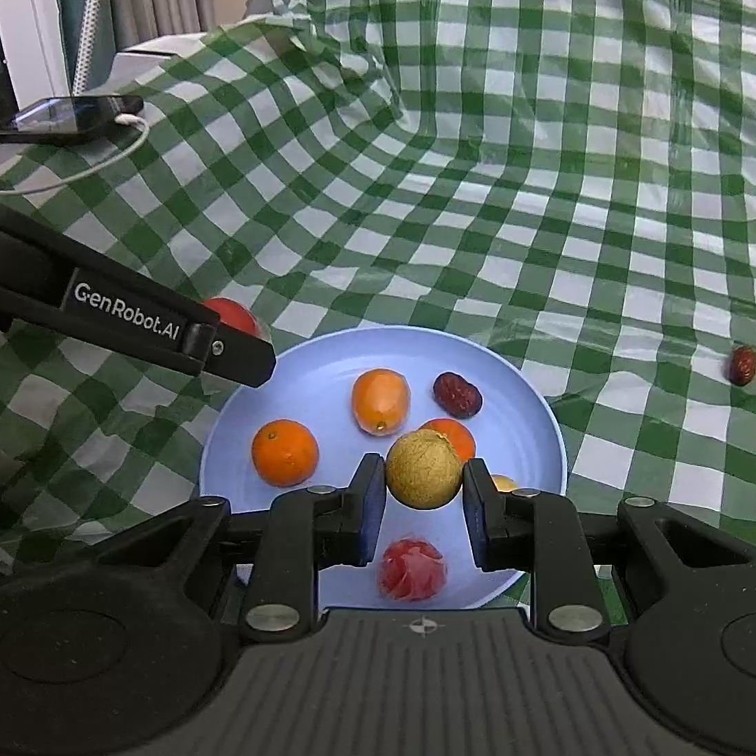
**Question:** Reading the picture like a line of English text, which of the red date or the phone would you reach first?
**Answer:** the phone

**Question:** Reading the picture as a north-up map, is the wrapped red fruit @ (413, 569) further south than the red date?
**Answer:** yes

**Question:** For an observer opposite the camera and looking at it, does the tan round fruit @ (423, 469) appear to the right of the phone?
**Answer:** no

